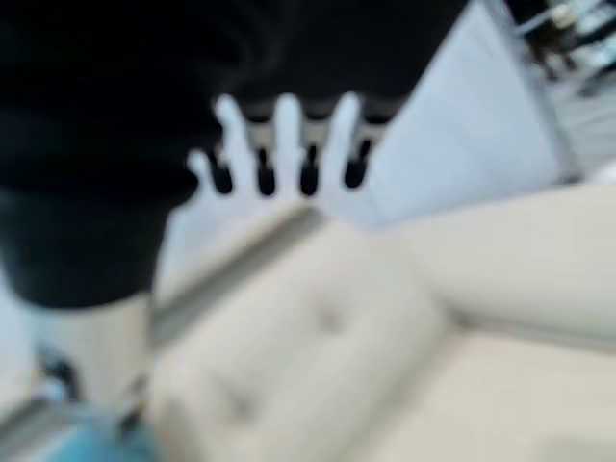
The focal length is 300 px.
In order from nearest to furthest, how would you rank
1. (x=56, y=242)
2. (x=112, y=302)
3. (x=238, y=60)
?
(x=238, y=60), (x=56, y=242), (x=112, y=302)

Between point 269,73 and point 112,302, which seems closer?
point 269,73

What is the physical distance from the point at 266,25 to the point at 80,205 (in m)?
0.05

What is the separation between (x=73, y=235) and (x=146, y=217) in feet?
0.06

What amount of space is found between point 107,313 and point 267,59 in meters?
0.11

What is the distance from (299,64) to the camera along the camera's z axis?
0.210 ft

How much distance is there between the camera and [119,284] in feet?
0.32

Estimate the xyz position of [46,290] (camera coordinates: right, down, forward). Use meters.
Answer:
(-0.073, 0.013, 0.090)

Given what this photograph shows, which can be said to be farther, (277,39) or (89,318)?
(89,318)

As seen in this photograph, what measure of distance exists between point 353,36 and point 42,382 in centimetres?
20.1

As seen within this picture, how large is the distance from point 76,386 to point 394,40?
0.650ft

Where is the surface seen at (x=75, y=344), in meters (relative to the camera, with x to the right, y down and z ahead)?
(-0.094, 0.042, 0.131)

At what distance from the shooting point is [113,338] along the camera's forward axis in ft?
0.43

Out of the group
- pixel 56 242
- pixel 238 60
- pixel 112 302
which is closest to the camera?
pixel 238 60

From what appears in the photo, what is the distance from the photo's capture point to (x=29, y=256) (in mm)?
79

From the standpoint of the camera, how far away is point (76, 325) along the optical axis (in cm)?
12.2

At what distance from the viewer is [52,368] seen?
0.14 meters

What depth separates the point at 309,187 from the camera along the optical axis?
0.16m

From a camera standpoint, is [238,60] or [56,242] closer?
[238,60]

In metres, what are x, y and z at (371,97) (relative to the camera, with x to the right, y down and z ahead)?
(0.019, -0.037, 0.076)

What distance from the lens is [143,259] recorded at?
93mm

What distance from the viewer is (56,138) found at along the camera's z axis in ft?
0.19

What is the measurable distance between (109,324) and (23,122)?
93 millimetres
